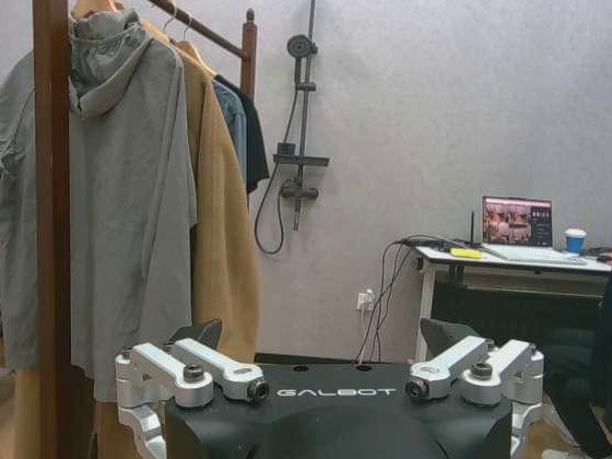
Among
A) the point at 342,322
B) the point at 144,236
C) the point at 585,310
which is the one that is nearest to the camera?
the point at 144,236

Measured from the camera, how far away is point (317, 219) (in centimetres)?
229.4

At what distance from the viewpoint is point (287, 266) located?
7.631ft

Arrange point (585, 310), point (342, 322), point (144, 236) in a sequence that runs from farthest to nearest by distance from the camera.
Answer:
1. point (342, 322)
2. point (585, 310)
3. point (144, 236)

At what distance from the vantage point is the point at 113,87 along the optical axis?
0.71 m

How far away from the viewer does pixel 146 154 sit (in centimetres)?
73.7

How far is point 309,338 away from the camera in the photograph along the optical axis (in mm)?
2370

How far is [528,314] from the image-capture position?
2.06 m

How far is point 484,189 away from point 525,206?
0.23 metres

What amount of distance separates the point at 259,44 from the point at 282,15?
0.19m

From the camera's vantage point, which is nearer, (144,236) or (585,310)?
(144,236)

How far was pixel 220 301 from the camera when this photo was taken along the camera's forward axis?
0.78 m

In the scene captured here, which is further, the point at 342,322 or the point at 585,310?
the point at 342,322

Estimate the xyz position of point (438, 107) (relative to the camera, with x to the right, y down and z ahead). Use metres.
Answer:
(0.684, -0.628, 2.218)

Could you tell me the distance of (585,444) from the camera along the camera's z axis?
150.5cm

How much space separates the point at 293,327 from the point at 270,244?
1.563ft

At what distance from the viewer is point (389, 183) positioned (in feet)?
7.44

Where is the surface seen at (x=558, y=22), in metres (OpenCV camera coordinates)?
(1.272, -1.043, 2.159)

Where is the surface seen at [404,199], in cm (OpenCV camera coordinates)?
(52.1, -15.9, 227.5)

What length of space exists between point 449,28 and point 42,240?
2129 millimetres

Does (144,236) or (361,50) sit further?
(361,50)

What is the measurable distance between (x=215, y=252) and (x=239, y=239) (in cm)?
7.3

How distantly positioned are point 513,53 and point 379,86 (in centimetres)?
69.3
